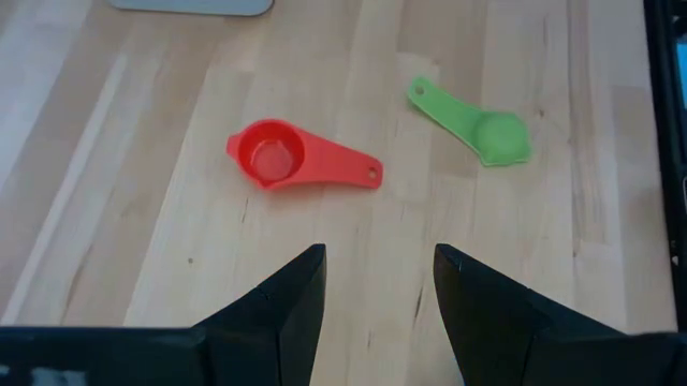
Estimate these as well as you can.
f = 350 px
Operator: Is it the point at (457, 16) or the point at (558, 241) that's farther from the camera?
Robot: the point at (457, 16)
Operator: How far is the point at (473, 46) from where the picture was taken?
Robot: about 37.9 cm
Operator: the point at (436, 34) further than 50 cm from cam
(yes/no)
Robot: no
